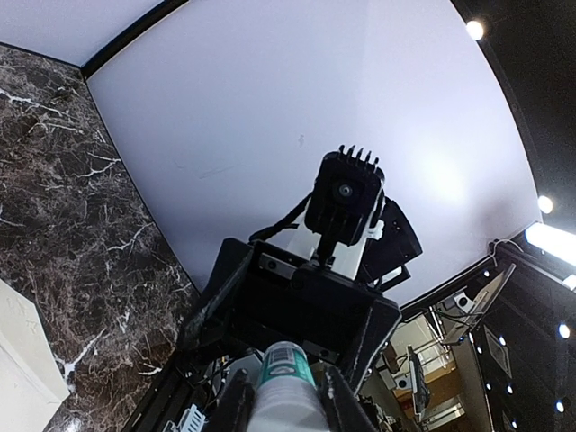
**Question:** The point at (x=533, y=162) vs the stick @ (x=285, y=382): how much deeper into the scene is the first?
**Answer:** 75.1 in

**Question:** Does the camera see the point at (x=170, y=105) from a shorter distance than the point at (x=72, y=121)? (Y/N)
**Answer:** N

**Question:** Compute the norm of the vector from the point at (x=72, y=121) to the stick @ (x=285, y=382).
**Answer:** 27.1 in

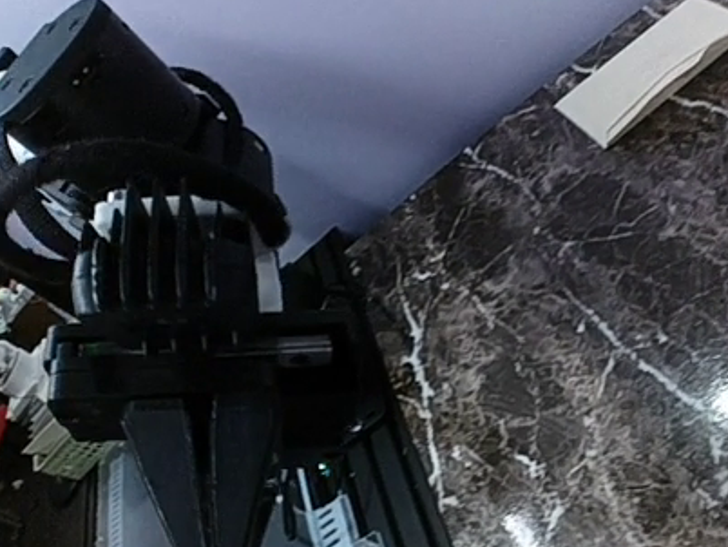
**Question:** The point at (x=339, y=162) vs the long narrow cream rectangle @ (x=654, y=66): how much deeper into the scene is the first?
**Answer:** 6.4 in

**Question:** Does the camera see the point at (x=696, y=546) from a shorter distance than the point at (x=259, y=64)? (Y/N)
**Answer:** Y

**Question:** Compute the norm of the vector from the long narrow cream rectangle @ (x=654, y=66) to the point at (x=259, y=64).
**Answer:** 16.4 in

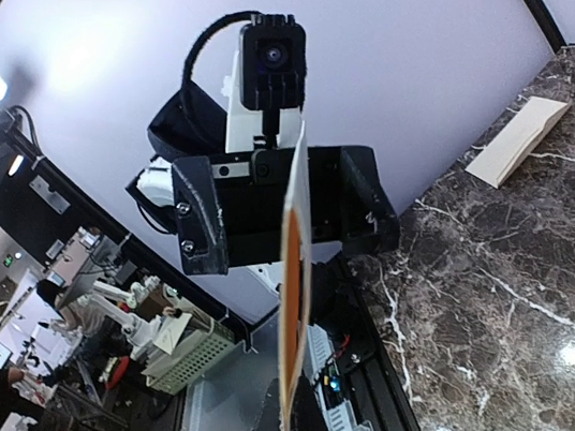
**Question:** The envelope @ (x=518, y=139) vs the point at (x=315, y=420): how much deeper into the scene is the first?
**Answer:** 19.1 in

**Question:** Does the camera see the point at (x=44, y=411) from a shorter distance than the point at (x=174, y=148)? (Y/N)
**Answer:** N

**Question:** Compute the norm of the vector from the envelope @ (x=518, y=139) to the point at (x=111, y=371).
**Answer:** 120.1 in

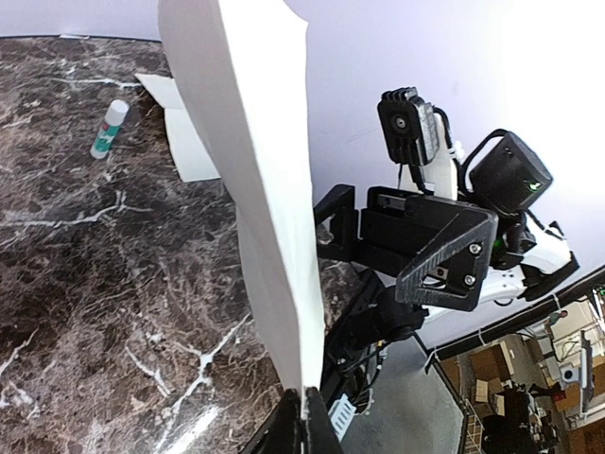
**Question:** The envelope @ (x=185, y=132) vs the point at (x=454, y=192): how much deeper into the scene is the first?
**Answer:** 12.0 in

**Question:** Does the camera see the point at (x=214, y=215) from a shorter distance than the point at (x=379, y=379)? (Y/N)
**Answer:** Y

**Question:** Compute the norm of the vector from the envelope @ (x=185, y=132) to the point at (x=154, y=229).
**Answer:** 8.3 in

